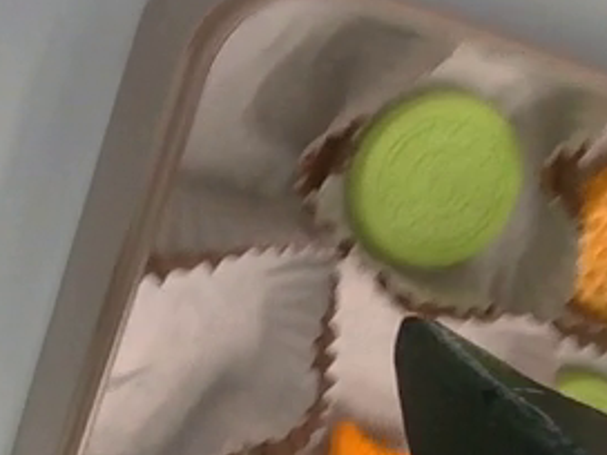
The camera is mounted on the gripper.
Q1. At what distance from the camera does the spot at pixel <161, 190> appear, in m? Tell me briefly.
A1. Seen from the camera, the spot at pixel <161, 190> lies at a depth of 0.151 meters.

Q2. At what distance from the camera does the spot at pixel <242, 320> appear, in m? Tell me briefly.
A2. Seen from the camera, the spot at pixel <242, 320> lies at a depth of 0.221 meters.

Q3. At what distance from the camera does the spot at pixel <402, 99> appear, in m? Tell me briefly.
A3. Seen from the camera, the spot at pixel <402, 99> lies at a depth of 0.214 meters.

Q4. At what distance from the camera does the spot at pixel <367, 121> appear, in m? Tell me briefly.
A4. Seen from the camera, the spot at pixel <367, 121> lies at a depth of 0.193 meters.

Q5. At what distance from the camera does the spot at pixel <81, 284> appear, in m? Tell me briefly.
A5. Seen from the camera, the spot at pixel <81, 284> lies at a depth of 0.183 meters.

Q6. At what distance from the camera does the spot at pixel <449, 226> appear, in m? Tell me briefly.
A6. Seen from the camera, the spot at pixel <449, 226> lies at a depth of 0.226 meters.

